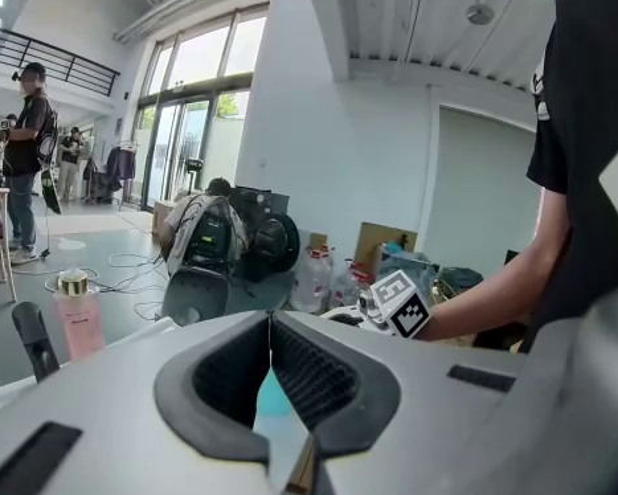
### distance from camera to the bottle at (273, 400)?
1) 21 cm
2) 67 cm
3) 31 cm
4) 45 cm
3

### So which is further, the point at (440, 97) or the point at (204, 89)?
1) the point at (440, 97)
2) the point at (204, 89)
2

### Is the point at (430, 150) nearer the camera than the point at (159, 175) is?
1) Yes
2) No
1

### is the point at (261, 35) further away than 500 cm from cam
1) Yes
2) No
2

